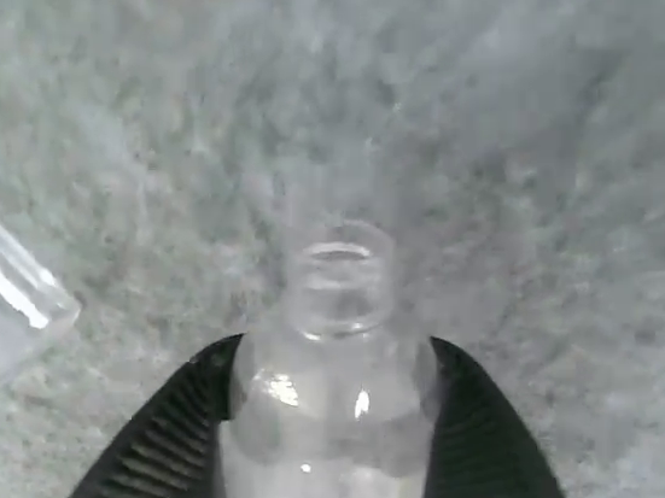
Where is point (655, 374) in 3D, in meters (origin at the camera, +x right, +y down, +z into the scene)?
(0.079, 0.031, 0.130)

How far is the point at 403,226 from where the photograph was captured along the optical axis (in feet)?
0.39

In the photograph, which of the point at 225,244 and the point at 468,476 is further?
the point at 225,244

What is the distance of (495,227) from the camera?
0.387 ft

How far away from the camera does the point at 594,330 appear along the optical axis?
4.99 inches

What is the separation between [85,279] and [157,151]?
3.8cm

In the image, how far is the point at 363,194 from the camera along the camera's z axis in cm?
11.7

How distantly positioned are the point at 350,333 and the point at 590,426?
0.238 feet

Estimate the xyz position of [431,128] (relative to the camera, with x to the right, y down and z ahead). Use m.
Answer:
(0.020, -0.024, 0.110)

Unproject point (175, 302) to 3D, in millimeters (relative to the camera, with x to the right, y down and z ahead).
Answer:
(-38, 13, 133)

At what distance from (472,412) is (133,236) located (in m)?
0.08

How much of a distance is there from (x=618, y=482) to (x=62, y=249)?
0.16 meters

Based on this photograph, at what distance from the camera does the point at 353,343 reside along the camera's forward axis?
11.8cm

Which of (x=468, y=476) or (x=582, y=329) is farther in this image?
(x=582, y=329)

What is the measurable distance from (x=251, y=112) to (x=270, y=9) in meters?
0.02

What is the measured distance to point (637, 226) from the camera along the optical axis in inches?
4.53

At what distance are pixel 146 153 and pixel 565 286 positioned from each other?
9.7 cm

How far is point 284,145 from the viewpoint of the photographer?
0.375 feet

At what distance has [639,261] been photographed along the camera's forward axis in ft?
0.39

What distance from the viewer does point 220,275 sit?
12.8 cm
